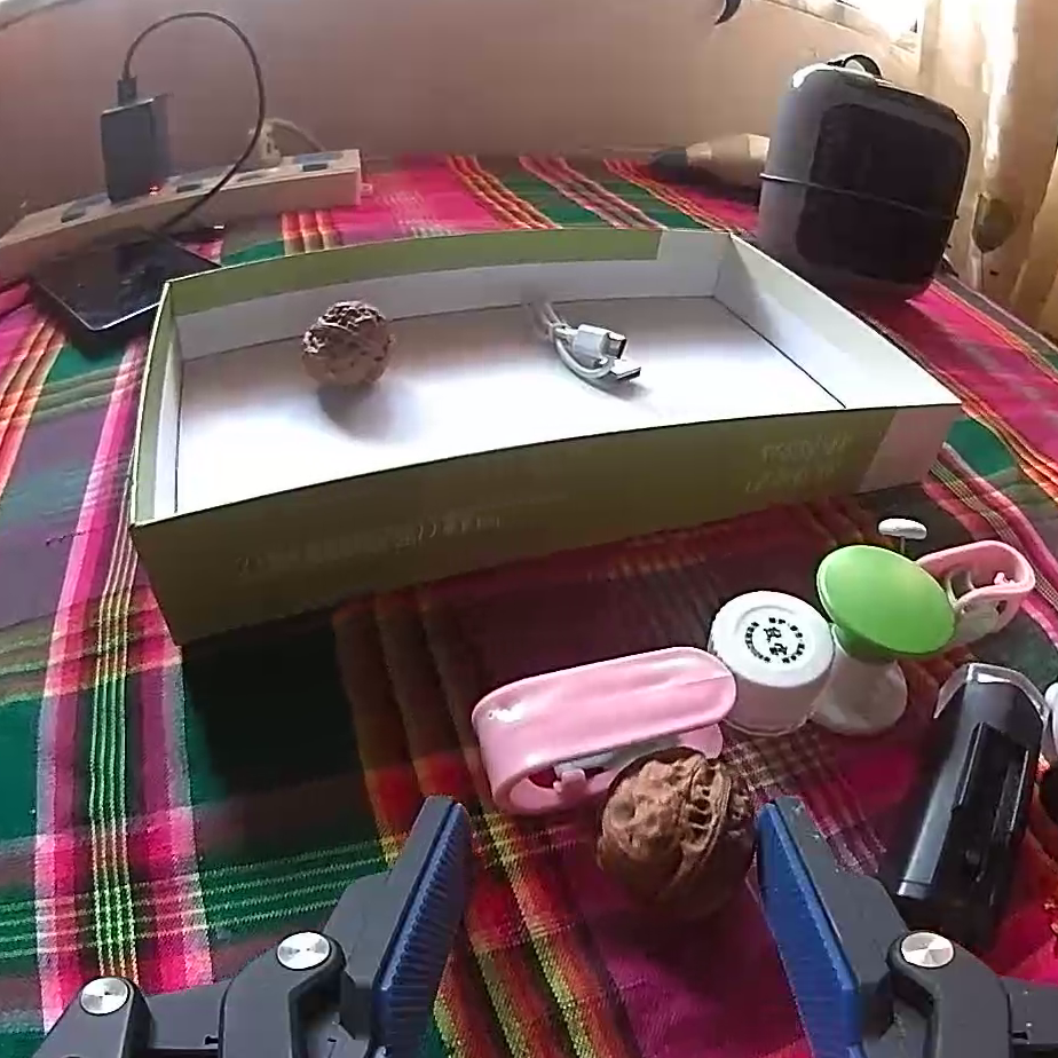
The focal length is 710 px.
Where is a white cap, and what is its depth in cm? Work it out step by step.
Position in the image: (774, 640)
Edge pixels: (757, 592), (794, 729)
Span in the image = √((794 - 757)² + (729 - 592)²) = 142 px
True span ≈ 3.1 cm
Depth = focal length × true span / span in the image = 710 × 3.1 / 142 = 15.5 cm
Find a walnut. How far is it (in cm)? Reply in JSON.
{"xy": [672, 821], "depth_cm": 11.1}
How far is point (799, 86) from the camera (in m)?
0.275
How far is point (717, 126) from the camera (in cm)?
54.5
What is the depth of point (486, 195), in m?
0.398
